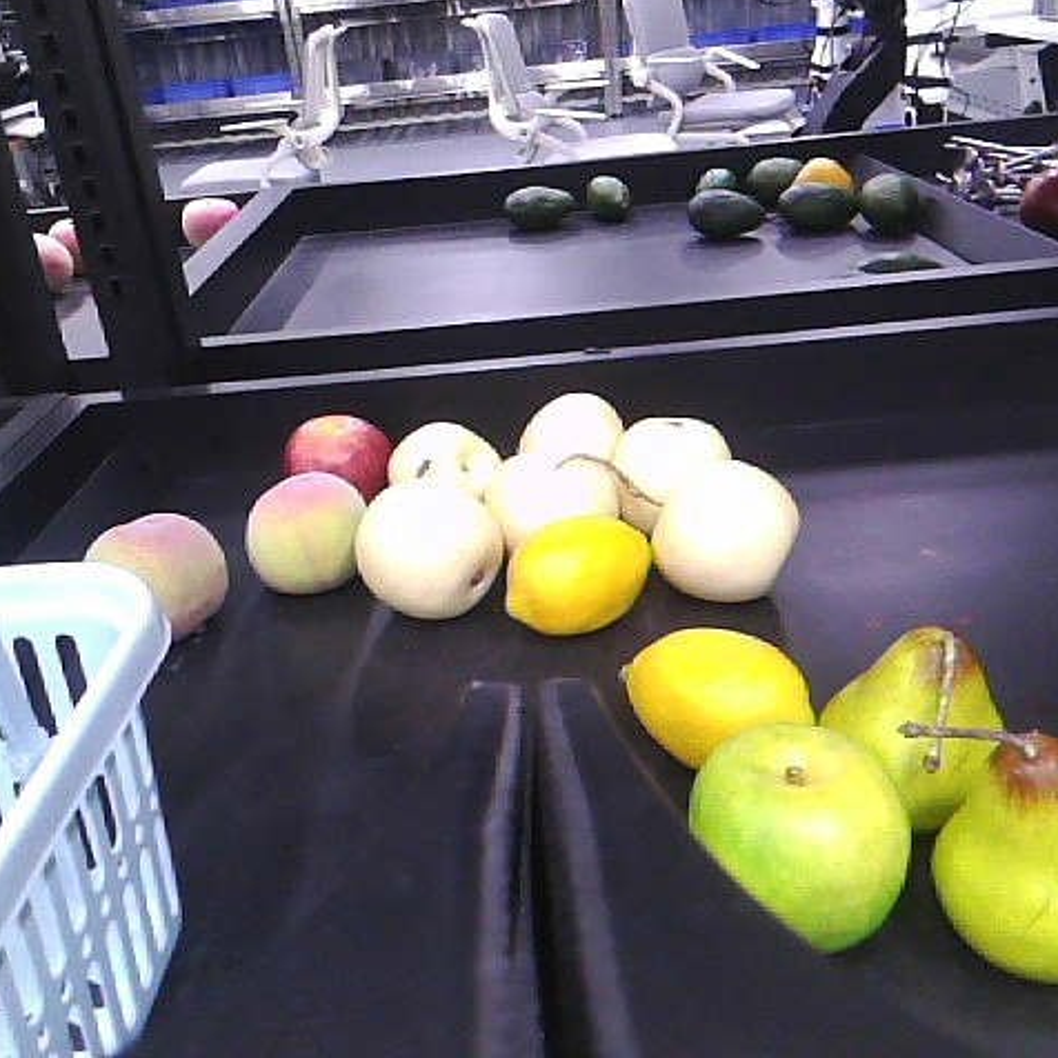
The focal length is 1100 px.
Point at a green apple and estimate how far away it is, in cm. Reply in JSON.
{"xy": [796, 807], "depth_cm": 39.2}
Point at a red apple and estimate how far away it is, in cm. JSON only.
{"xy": [341, 445], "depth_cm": 75.2}
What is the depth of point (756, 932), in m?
0.07
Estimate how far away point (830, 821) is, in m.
0.39
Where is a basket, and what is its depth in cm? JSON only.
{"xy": [1, 907], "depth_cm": 27.9}
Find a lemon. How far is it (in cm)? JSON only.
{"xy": [701, 685], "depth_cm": 48.6}
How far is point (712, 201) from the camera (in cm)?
137.8
